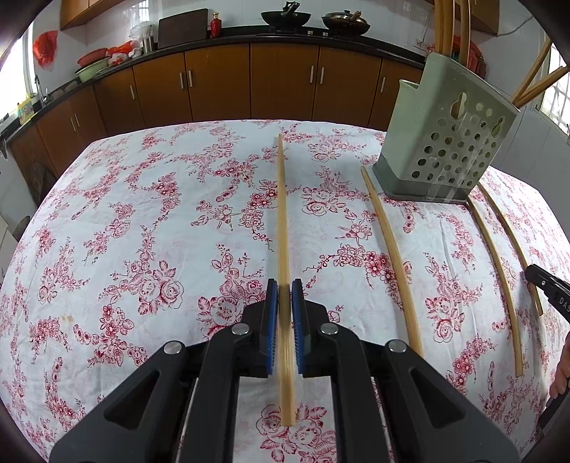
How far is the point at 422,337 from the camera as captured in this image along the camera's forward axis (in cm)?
10.5

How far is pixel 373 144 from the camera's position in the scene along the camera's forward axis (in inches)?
9.67

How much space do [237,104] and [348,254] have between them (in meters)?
1.248

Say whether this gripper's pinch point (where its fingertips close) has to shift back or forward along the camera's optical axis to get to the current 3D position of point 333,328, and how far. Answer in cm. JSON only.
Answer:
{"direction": "back", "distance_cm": 5.7}

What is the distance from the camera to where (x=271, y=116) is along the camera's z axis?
117.0 cm

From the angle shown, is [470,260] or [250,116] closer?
[470,260]

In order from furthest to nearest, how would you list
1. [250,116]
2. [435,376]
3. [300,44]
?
[250,116]
[300,44]
[435,376]

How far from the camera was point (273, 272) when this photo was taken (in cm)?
13.2

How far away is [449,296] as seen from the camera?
0.122 meters

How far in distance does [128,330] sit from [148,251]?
5.8 centimetres

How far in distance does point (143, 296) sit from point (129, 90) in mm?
1485

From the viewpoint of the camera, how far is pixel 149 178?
0.186 meters

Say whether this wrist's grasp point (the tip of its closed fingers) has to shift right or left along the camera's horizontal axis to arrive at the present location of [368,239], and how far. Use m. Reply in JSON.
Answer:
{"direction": "right", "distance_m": 0.061}

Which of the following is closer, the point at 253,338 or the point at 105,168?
the point at 253,338

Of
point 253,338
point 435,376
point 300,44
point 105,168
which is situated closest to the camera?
point 435,376

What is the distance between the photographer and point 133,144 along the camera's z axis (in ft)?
0.766

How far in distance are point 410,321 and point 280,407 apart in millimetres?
90

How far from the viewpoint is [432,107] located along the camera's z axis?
0.365 ft

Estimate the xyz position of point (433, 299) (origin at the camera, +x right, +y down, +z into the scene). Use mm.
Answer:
(104, 47, 121)

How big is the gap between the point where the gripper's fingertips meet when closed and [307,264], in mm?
22

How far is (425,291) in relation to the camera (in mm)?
125

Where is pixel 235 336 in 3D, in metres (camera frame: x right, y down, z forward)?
(-0.017, 0.037, 0.069)

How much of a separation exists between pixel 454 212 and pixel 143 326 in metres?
0.286

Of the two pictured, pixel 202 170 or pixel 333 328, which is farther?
pixel 202 170

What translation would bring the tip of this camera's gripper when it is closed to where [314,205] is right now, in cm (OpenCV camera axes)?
(2.4, -5.5, 4.0)

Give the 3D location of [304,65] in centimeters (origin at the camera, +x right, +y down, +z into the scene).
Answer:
(10.7, -88.2, 92.1)

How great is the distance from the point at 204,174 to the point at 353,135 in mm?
191
